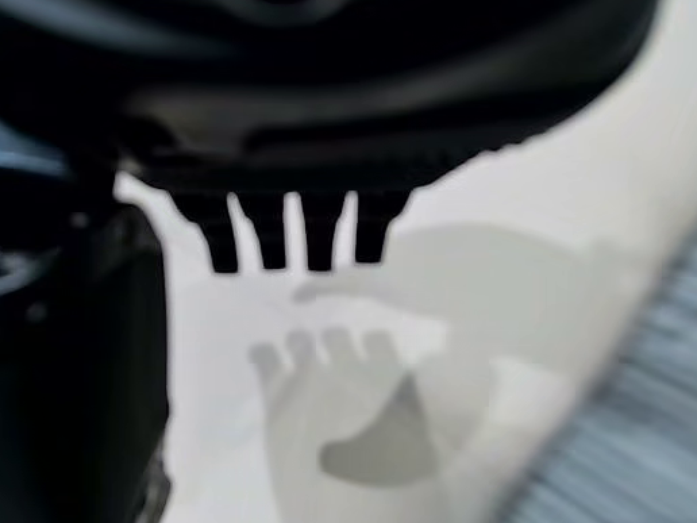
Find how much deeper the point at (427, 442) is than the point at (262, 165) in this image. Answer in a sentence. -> The distance from the camera to the point at (427, 442) exceeds that to the point at (262, 165) by 0.163 m.
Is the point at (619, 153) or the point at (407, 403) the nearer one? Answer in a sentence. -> For the point at (619, 153) versus the point at (407, 403), closer to the camera is the point at (407, 403).
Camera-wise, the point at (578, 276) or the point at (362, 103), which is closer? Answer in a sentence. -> Of the point at (578, 276) and the point at (362, 103), the camera is closer to the point at (362, 103).
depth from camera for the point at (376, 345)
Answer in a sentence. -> The camera is separated from the point at (376, 345) by 0.255 m.
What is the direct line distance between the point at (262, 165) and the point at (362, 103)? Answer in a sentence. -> Taking depth into account, the point at (262, 165) and the point at (362, 103) are 0.023 m apart.
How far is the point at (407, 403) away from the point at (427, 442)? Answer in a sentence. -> The point at (407, 403) and the point at (427, 442) sit about 0.024 m from each other.
